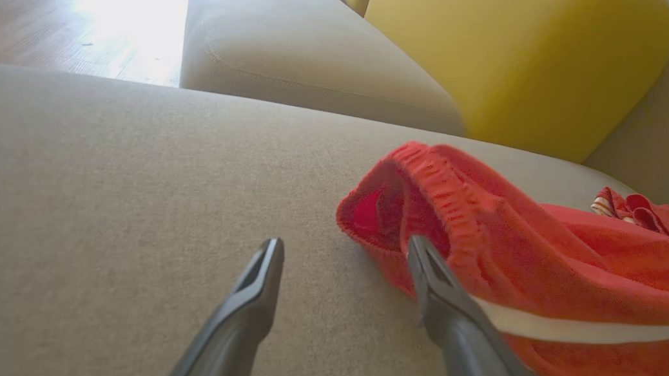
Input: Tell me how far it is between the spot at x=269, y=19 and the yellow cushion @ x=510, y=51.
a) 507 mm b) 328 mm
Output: a
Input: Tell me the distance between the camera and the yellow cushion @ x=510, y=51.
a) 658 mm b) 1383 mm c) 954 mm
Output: a
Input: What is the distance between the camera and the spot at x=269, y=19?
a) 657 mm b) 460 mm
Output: a
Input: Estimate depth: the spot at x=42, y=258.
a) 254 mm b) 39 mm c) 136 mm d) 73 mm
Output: c
